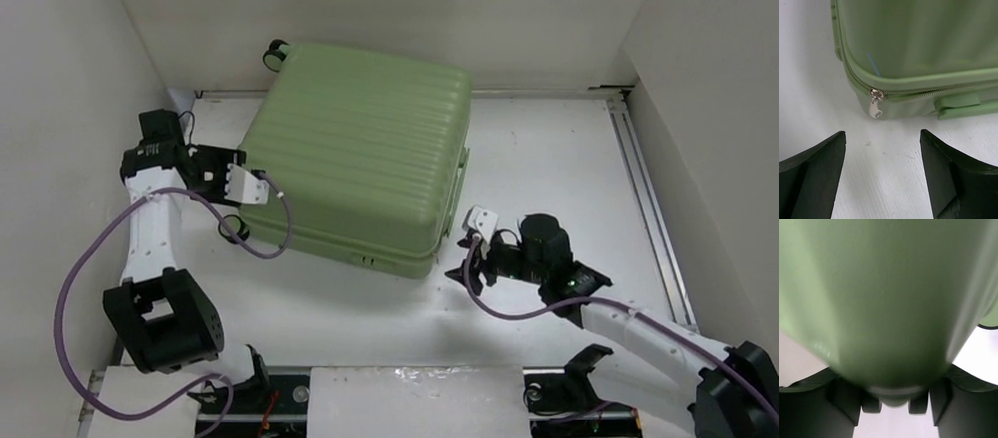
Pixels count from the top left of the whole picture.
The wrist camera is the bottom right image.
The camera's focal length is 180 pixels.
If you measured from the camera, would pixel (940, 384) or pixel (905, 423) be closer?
Pixel (940, 384)
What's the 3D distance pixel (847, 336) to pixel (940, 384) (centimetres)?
5.2 centimetres
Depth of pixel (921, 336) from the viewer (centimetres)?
7.3 centimetres
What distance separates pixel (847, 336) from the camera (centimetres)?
7.6 centimetres
